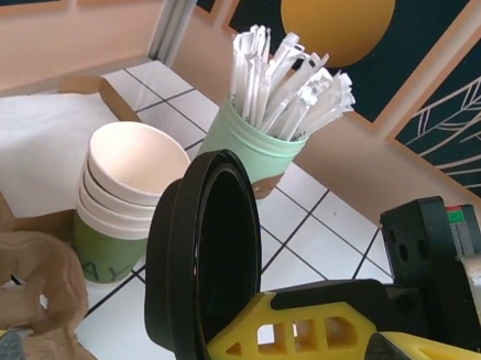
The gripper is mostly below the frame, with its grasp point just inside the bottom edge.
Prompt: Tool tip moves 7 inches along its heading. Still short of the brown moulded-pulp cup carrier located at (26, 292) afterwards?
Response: yes

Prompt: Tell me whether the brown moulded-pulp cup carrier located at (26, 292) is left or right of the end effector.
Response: left

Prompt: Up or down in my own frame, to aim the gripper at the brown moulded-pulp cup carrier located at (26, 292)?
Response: down

